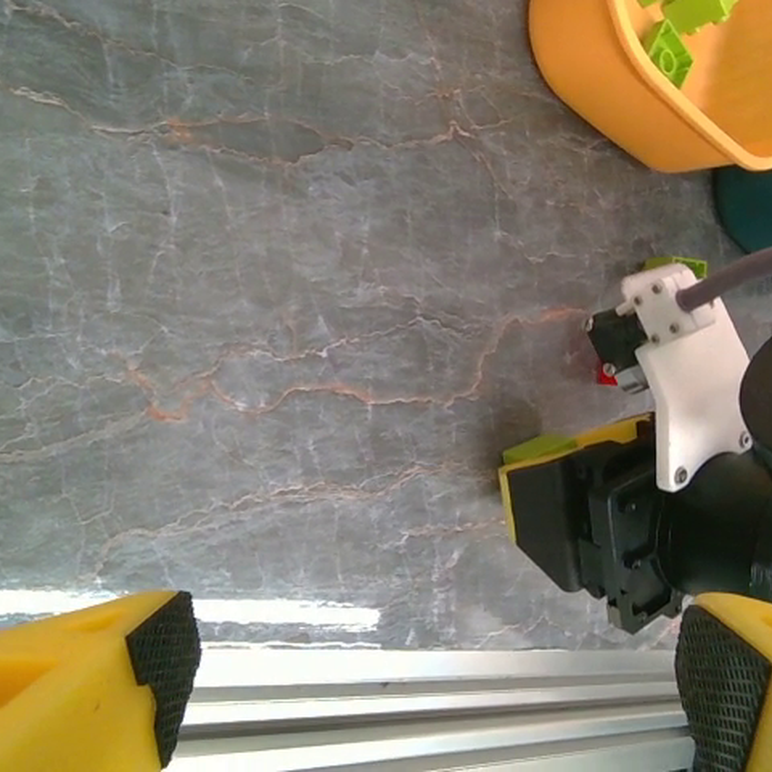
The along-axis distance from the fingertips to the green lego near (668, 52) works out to 32.5 centimetres.
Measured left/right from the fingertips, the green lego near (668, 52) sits 12.5 centimetres right.
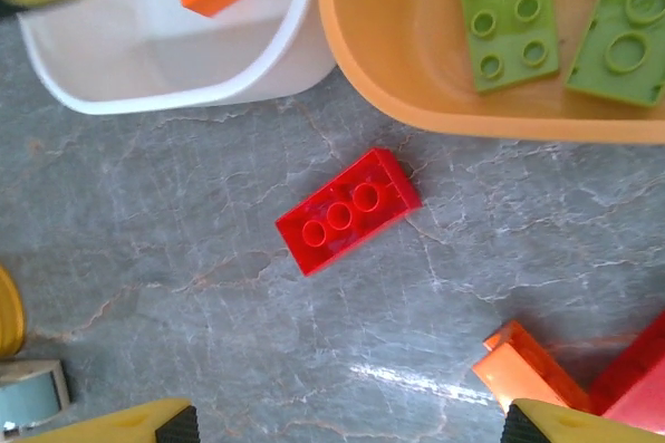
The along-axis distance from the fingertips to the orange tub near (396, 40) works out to 12.7 centimetres.
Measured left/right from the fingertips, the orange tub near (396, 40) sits 1.9 centimetres right.
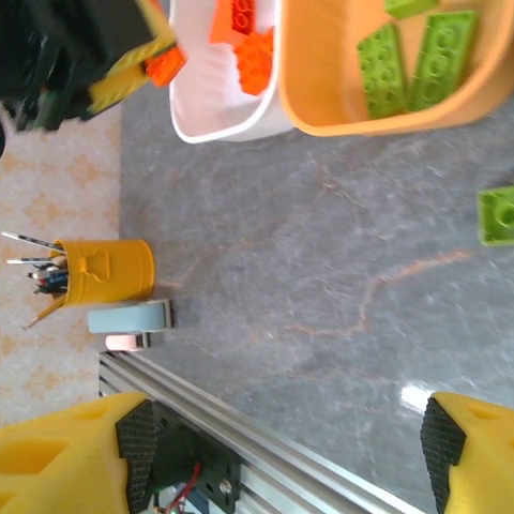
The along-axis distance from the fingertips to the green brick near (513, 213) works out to 15.6 centimetres.
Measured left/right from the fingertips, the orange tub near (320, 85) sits 2.6 centimetres right.
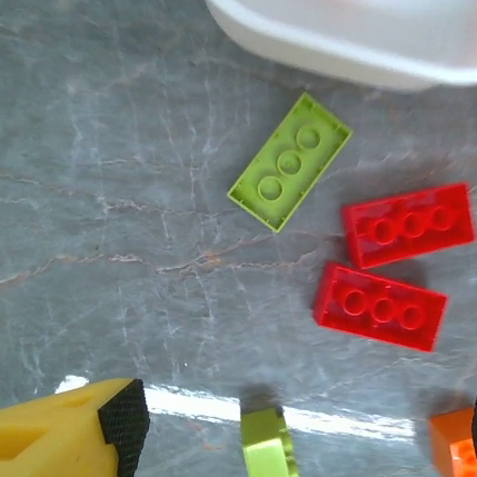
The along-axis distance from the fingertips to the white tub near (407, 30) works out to 18.8 centimetres.
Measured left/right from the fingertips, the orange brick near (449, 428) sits 7.8 centimetres right.
